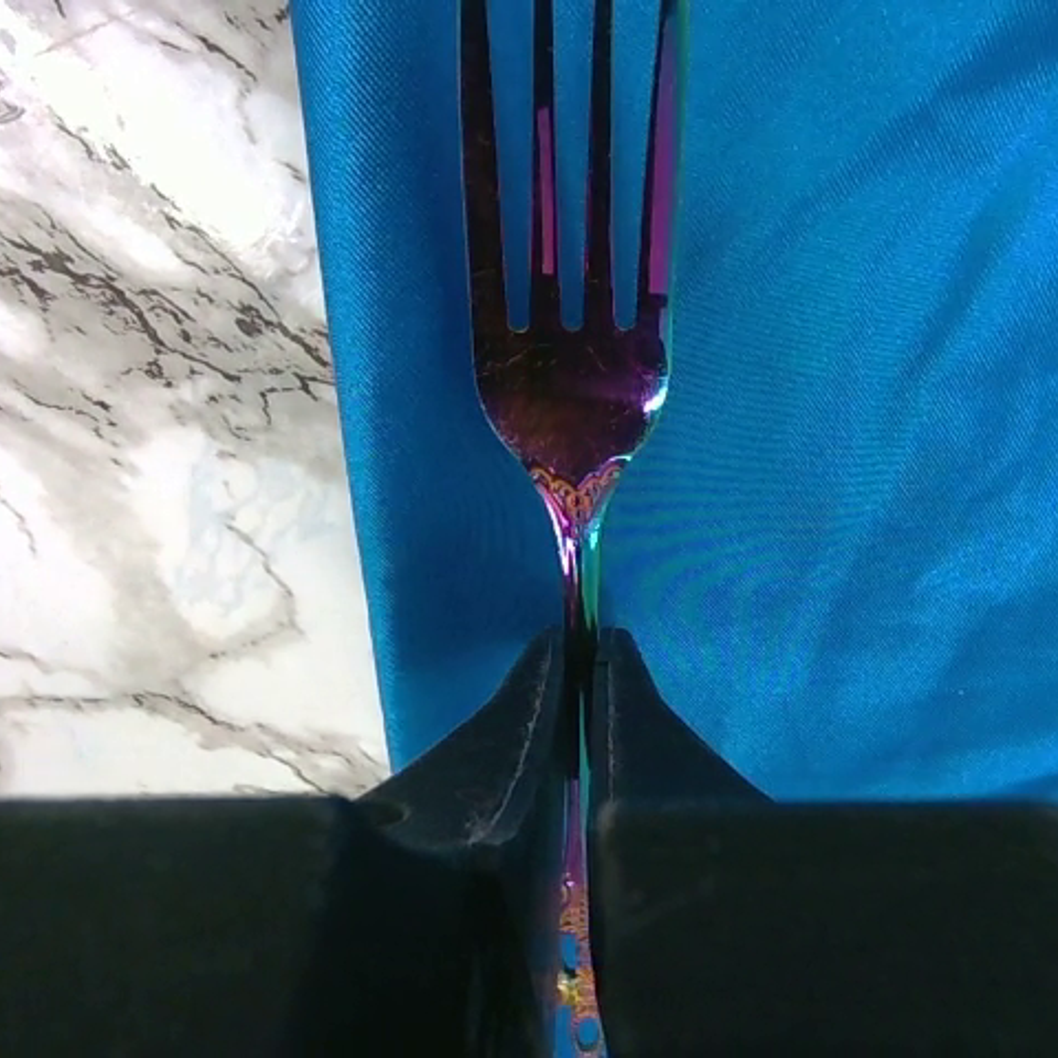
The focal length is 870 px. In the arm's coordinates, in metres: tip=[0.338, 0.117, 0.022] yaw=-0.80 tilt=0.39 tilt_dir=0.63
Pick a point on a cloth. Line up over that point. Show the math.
Cloth: at (964, 523)
Where the gripper would land: (584, 625)
Offset right in the picture ≈ 0.065 m
Offset up in the picture ≈ 0.019 m
Picture right, in the arm's axes = (cos(yaw), sin(yaw)) = (cos(-0.80), sin(-0.80)) = (0.697, -0.717)
Picture up, in the arm's axes = (-sin(yaw), cos(yaw)) = (0.717, 0.697)
Move = offset right × picture right + offset up × picture up = 0.065 × (0.697, -0.717) + 0.019 × (0.717, 0.697) = (0.059, -0.033) m
Goal = tip + move = (0.338, 0.117) + (0.059, -0.033) = (0.397, 0.084) m
Distance to move = √(0.059² + (-0.033)²) = 0.068 m
Lined up to begin with (within 0.02 m)? 0.068 ≥ 0.02, so no
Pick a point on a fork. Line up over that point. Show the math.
Fork: at (574, 395)
Where the gripper would land: (584, 625)
Offset right in the picture ≈ 0.000 m
Offset up in the picture ≈ 0.049 m
Picture right, in the arm's axes = (cos(yaw), sin(yaw)) = (cos(-0.80), sin(-0.80)) = (0.697, -0.717)
Picture up, in the arm's axes = (-sin(yaw), cos(yaw)) = (0.717, 0.697)
Move = offset right × picture right + offset up × picture up = 0.000 × (0.697, -0.717) + 0.049 × (0.717, 0.697) = (0.035, 0.034) m
Goal = tip + move = (0.338, 0.117) + (0.035, 0.034) = (0.373, 0.151) m
Distance to move = √(0.035² + 0.034²) = 0.049 m
Lined up to begin with (within 0.02 m)? 0.049 ≥ 0.02, so no
